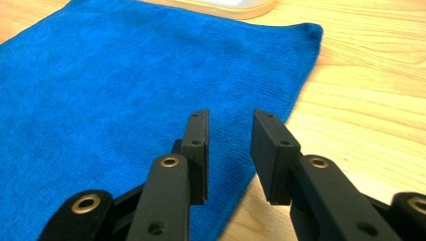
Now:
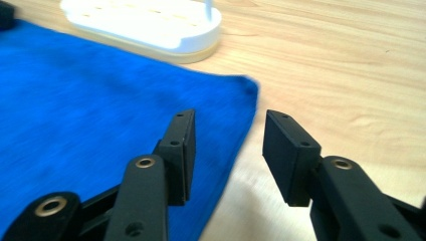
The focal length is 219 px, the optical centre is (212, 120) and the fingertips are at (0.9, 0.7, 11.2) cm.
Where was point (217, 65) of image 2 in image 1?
[275, 20]
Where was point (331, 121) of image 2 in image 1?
[393, 64]
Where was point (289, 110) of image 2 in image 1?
[349, 55]
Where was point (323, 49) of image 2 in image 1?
[386, 0]
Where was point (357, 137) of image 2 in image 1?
[421, 77]
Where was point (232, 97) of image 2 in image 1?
[293, 44]
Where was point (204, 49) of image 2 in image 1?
[263, 4]
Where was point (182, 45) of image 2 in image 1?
[244, 0]
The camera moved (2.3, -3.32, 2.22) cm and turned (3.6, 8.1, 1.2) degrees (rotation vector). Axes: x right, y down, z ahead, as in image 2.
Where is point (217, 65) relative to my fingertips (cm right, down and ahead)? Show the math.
Match in image 1: (275, 20)
Lens distortion: small
Corrected for the turn = (275, 20) rotated by (-3.6, -8.1, -1.2) degrees = (240, 38)
Shift in y = 38 - 65 = -27 px
Pixels from centre = 38 - 120 = -82 px
Depth = (focal length * move down - pixels from centre * move ahead) / shift = (219 * (-3.32) - (-82) * 2.22) / (-27) = (-727.08 - (-182.04)) / (-27) = -545.04 / (-27) = 20.2 cm
Right of the camera = (x - centre x) * depth / focal length = (217 - 212) * 20.2 / 219 = 0.5 cm
Down from the camera = (y - centre y) * depth / focal length = (65 - 120) * 20.2 / 219 = -5.1 cm
From the fingertips = (right, down, depth) - fingertips = (0.5, -5.1, 20.2) - (0.9, 0.7, 11.2) = (-0.4, -5.8, 9.0) cm
Would closing now pinch that exact spot? no
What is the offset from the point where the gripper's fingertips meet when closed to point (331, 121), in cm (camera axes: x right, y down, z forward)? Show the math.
Match in image 1: (393, 64)
Lens distortion: small
Corrected for the turn = (393, 64) rotated by (-3.6, -8.1, -1.2) degrees = (343, 80)
Shift in y = 80 - 121 = -41 px
Pixels from centre = 80 - 120 = -40 px
Depth = (focal length * move down - pixels from centre * move ahead) / shift = (219 * (-3.32) - (-40) * 2.22) / (-41) = (-727.08 - (-88.8)) / (-41) = -638.28 / (-41) = 15.6 cm
Right of the camera = (x - centre x) * depth / focal length = (331 - 212) * 15.6 / 219 = 8.5 cm
Down from the camera = (y - centre y) * depth / focal length = (121 - 120) * 15.6 / 219 = 0.1 cm
From the fingertips = (right, down, depth) - fingertips = (8.5, 0.1, 15.6) - (0.9, 0.7, 11.2) = (7.6, -0.6, 4.4) cm
Would closing now pinch that exact spot? no
